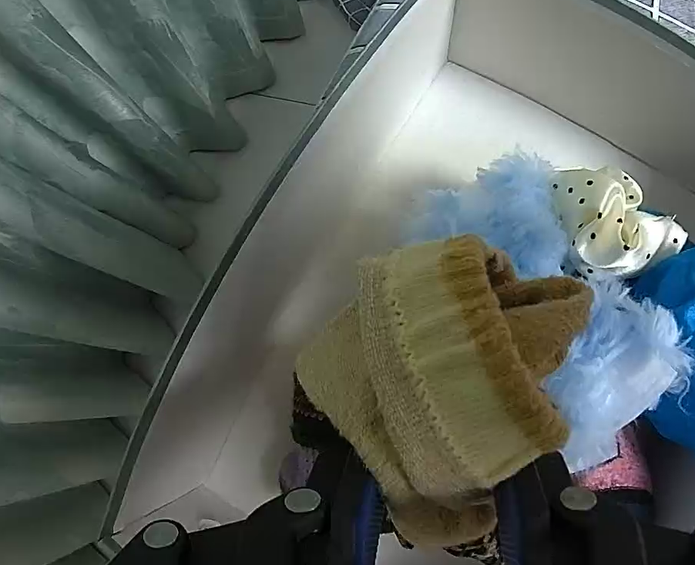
So how far away from us is the tan knit sock located at 442,359 in this picture?
=> approx. 7.5 cm
Which is farther away in this picture, the white box located at 604,74 or the spot at pixel 304,152?
=> the white box located at 604,74
Estimate depth: the spot at pixel 664,397.
=> approx. 13.6 cm
Give me the depth of the spot at pixel 288,480.
=> approx. 19.3 cm
Hey, which is nearer the camera, the spot at pixel 254,313 or the spot at pixel 490,296?
=> the spot at pixel 490,296
Straight-line distance, the white box located at 604,74 to the tan knit sock located at 442,359?
=> approx. 19.3 cm
Which is further into the scene, the spot at pixel 159,529 or the spot at pixel 109,9?
=> the spot at pixel 109,9
